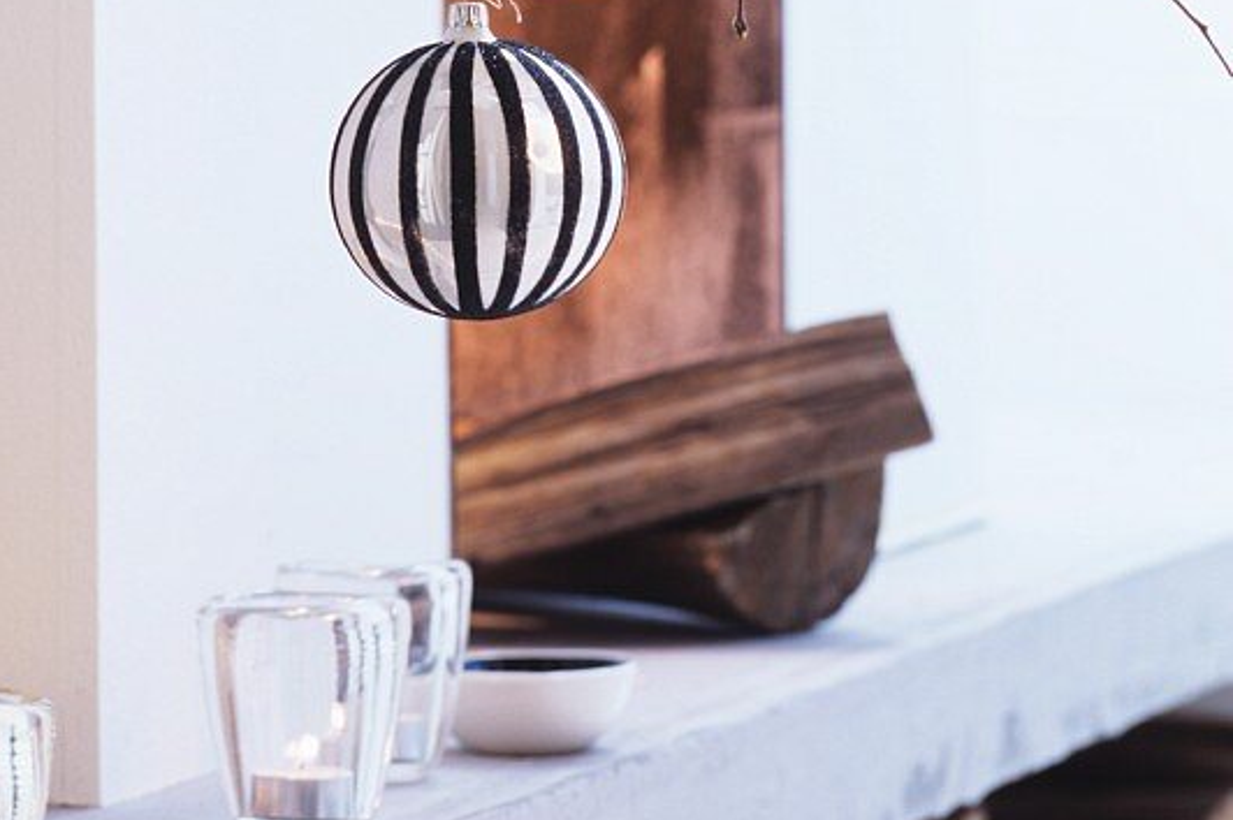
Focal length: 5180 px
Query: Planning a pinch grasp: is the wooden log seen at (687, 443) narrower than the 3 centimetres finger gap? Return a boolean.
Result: False
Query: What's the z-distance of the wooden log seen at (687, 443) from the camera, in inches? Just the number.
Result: 84.1
